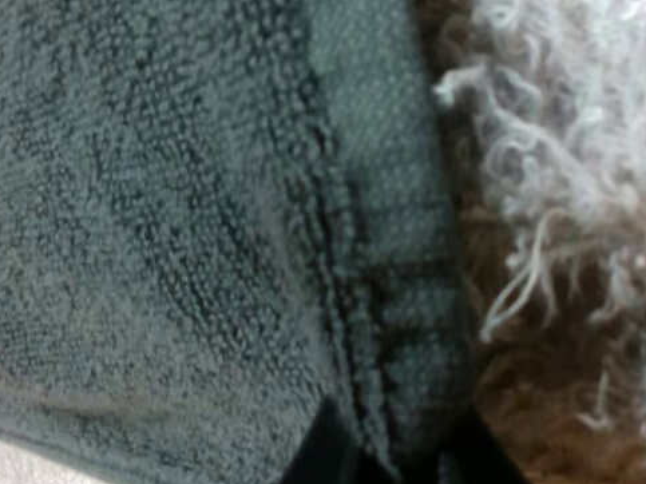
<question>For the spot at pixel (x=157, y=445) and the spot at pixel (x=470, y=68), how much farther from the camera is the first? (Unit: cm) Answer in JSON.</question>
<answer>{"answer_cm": 8.8}</answer>
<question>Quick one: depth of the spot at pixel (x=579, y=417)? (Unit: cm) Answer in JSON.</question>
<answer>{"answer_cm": 10.6}</answer>
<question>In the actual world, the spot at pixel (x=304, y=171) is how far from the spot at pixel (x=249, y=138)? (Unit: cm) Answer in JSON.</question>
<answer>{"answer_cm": 1.2}</answer>
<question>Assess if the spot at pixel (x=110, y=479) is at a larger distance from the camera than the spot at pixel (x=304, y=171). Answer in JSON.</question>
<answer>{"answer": true}</answer>
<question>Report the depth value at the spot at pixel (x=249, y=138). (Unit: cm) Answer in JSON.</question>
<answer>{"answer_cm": 11.6}</answer>
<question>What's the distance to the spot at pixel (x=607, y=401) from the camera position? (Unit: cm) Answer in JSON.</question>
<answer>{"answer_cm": 10.2}</answer>
